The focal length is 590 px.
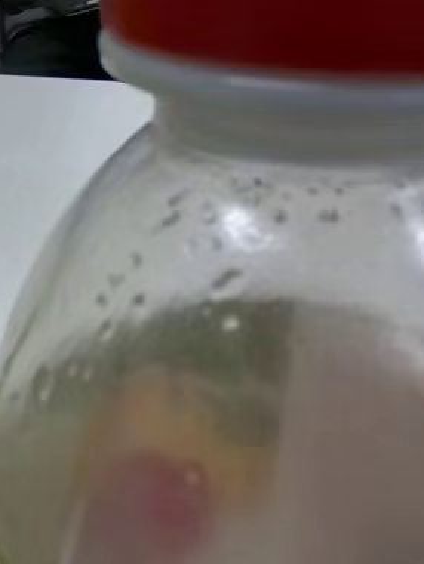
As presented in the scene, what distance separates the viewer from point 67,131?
1.939 ft

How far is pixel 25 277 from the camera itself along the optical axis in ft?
1.203

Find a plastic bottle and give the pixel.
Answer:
(289, 471)

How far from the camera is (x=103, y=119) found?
622 mm

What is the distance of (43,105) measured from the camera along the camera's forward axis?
65.4cm

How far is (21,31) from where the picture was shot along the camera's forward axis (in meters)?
1.867

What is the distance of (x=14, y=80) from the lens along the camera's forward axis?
0.730 m

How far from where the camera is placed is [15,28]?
187.9cm
